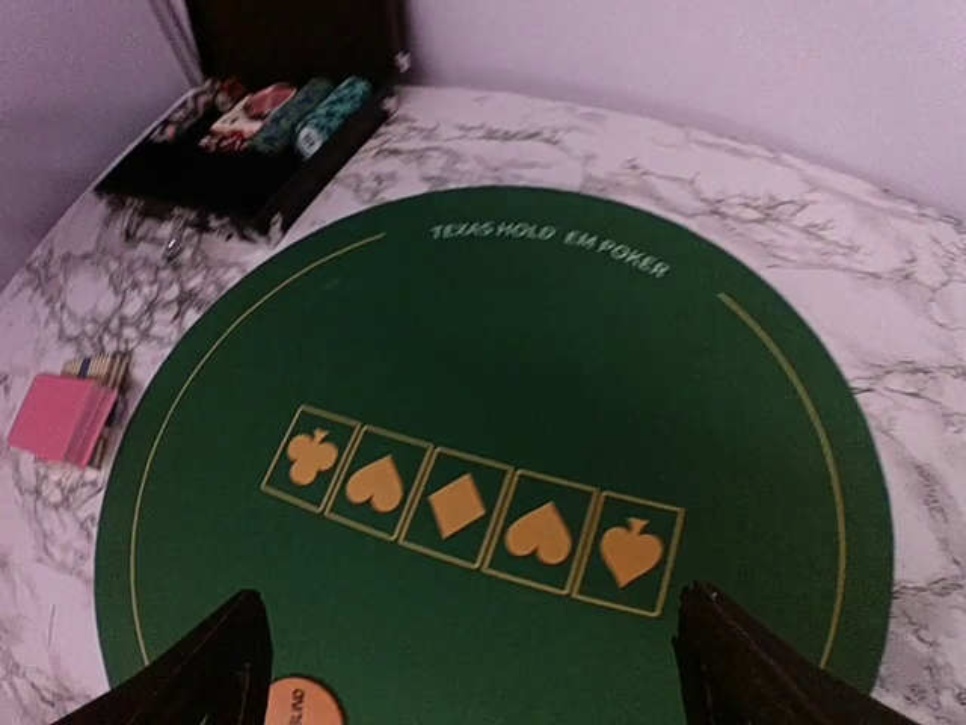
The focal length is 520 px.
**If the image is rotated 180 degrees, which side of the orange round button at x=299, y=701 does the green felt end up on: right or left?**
left

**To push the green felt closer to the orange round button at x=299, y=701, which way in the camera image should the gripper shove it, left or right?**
left

